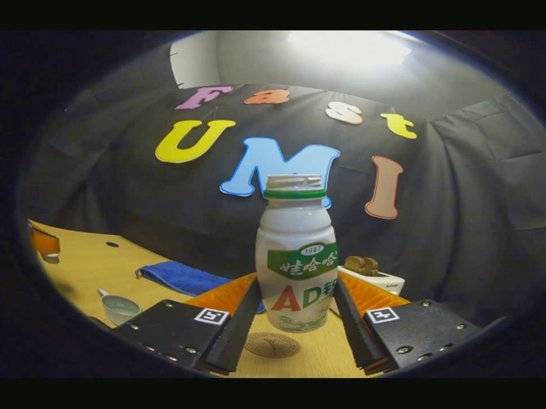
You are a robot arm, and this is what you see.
Prompt: Looking at this photo, what's the depth of pixel 417,274 (cm)? Answer in JSON.
Response: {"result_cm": 42.5}

Prompt: Between pixel 326,261 and pixel 389,264, which is further from where the shot was taken? Answer in JSON.
Response: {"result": "pixel 389,264"}

Prompt: From the camera's viewpoint, is pixel 203,100 closer in than pixel 191,275? Answer in JSON.
Response: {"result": false}

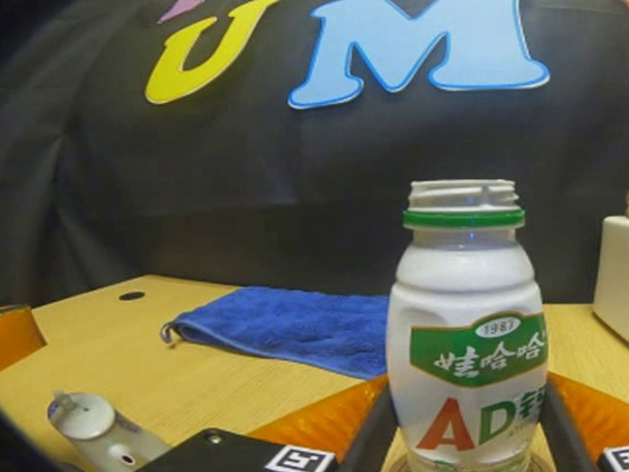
Prompt: Looking at this photo, what's the depth of pixel 380,201 (cm)? Answer in JSON.
Response: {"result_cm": 43.2}

Prompt: Between pixel 325,249 and pixel 582,143, which is further from where the shot was taken? Answer in JSON.
Response: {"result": "pixel 325,249"}

Prompt: From the camera's viewpoint, is pixel 316,104 closer in than pixel 531,164? Answer in JSON.
Response: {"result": false}

